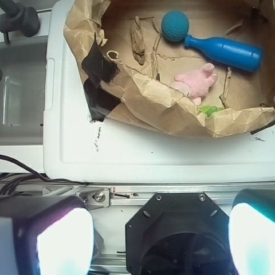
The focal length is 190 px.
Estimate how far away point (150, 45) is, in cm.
27.6
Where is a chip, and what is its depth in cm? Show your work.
Pixel: (138, 38)
Endpoints: (134, 19), (140, 63)
Size in pixels = √((140 - 134)² + (63 - 19)²) = 44 px
Real size ≈ 6.0 cm
Distance from the camera = focal length × real size / size in pixels = 190 × 6.0 / 44 = 25.9 cm
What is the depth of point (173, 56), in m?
0.276
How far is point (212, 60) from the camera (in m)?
0.273
